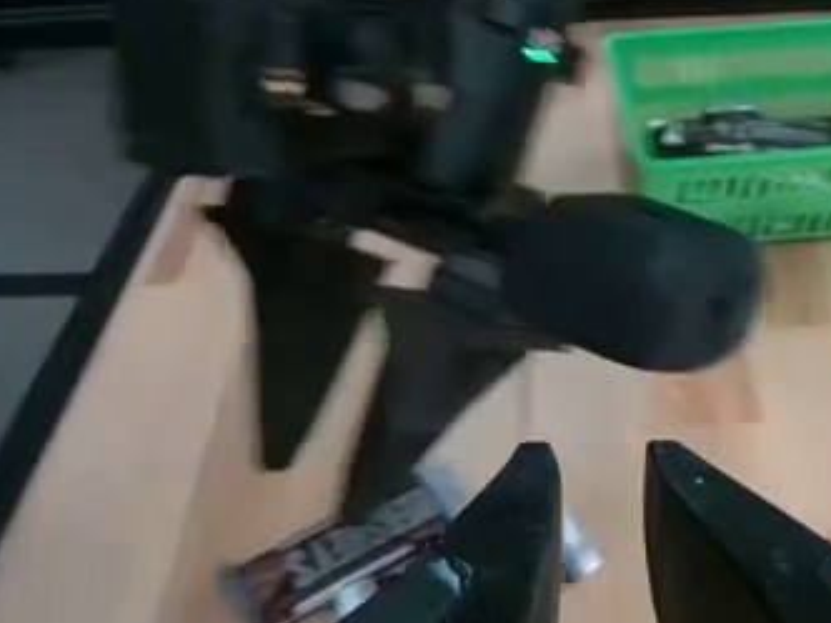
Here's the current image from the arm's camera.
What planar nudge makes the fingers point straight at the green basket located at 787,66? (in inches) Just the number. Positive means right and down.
+4.5, -1.7
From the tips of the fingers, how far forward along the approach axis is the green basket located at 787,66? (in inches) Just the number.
13.3
